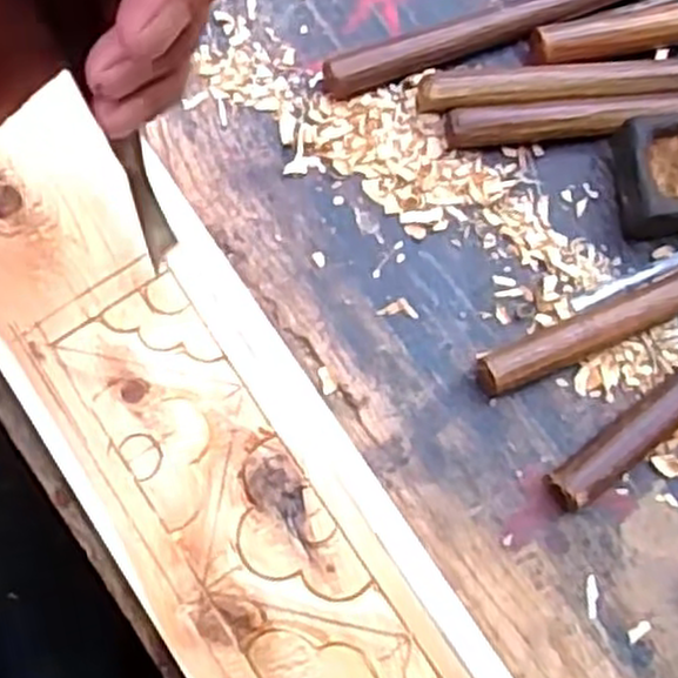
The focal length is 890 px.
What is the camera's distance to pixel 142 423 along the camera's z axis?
0.34 metres

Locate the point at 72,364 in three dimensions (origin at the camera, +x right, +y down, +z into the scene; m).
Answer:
(-0.105, 0.010, 0.349)

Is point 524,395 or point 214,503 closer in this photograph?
point 214,503

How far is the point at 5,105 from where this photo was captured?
24.7 cm

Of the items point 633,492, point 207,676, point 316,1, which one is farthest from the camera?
point 316,1

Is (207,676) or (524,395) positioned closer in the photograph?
(207,676)

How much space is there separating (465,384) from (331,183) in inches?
4.18

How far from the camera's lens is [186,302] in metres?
0.35

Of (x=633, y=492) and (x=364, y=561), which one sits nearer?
(x=364, y=561)

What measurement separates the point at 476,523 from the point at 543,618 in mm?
44

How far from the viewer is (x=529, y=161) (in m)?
0.40

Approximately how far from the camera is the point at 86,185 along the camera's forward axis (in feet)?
1.19

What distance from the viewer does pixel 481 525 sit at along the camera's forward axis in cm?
37.0

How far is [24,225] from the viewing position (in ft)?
1.18

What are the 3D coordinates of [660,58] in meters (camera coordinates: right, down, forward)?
(0.146, -0.127, 0.405)

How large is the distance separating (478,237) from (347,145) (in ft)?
0.24

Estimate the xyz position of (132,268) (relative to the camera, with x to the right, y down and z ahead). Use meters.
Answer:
(-0.083, -0.028, 0.355)

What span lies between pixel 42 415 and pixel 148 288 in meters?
0.07

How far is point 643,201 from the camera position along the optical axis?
1.237 ft

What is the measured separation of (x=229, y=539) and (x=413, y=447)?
87 millimetres

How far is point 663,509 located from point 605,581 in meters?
0.04

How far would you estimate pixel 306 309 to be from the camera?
385 mm

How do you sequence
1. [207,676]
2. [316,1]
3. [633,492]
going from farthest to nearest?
[316,1] → [633,492] → [207,676]
